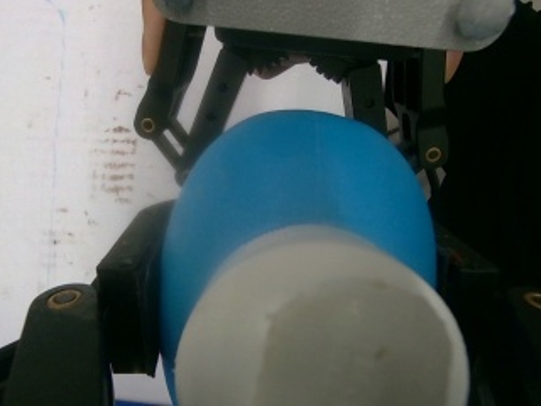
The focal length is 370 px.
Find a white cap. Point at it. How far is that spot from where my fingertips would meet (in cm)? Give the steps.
Where the fingertips would meet: pixel (273, 227), depth: about 11.4 cm
White cap: pixel (320, 327), depth: about 5.0 cm
Ahead = object depth - fingertip depth = 5.0 - 11.4 = -6.4 cm
Right of the fingertips: about 0.1 cm
Down from the fingertips: about 1.0 cm
Distance = sqrt(ahead^2 + right^2 + down^2) = sqrt((-6.4)^2 + 0.1^2 + 1.0^2) = 6.5 cm
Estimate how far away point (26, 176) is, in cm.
35.0
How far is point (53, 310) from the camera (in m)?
0.067
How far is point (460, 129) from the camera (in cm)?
44.2
